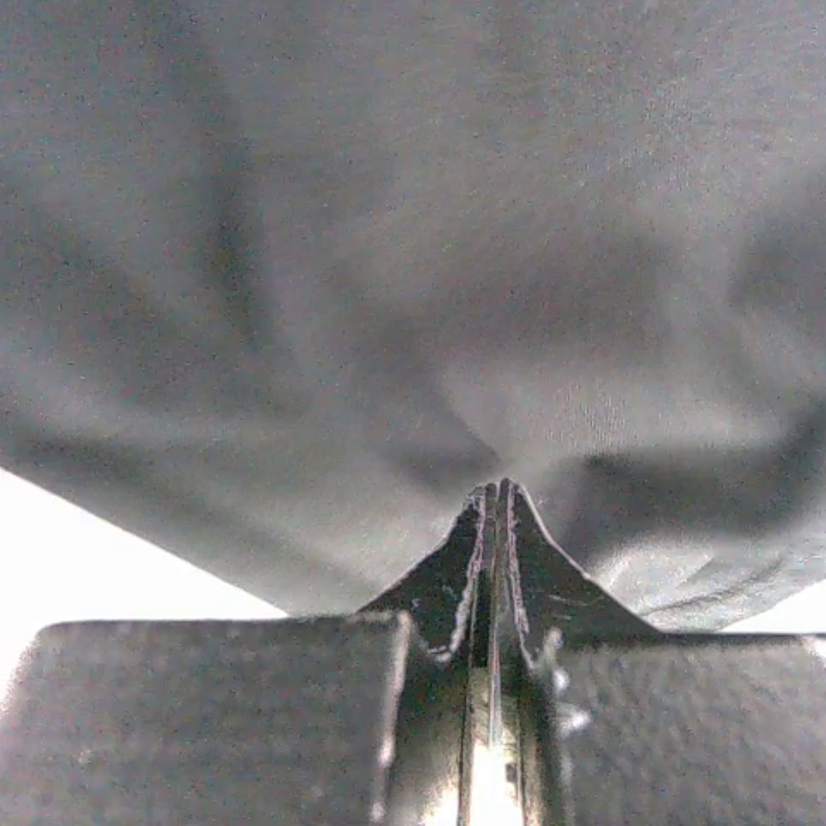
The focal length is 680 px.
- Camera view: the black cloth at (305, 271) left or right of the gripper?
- Left.
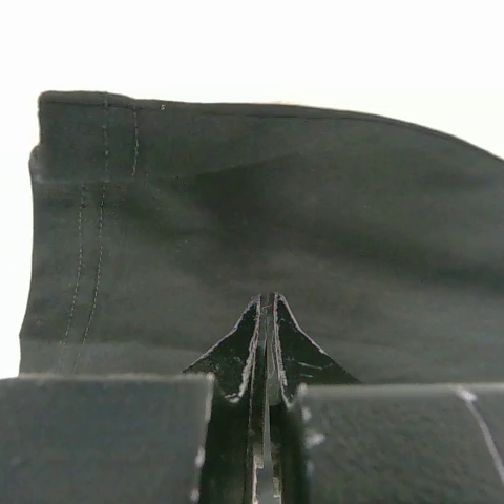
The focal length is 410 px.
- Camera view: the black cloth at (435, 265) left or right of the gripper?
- Right.
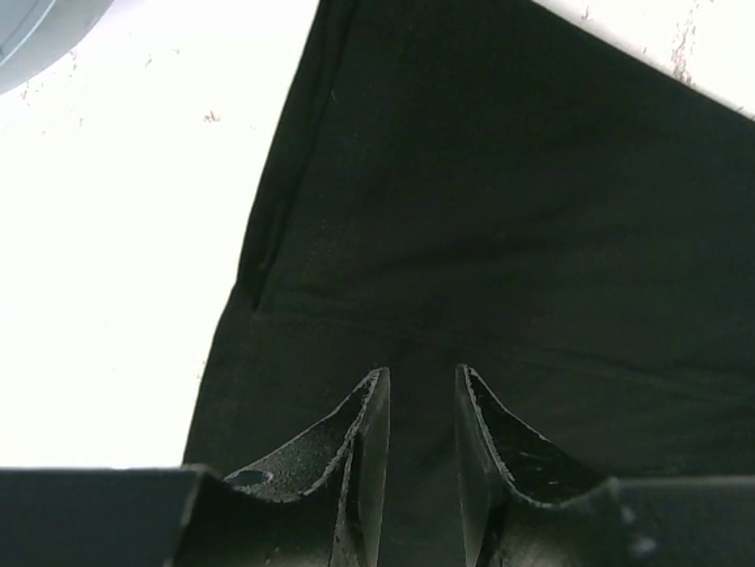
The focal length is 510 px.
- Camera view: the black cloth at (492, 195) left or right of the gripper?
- Right.
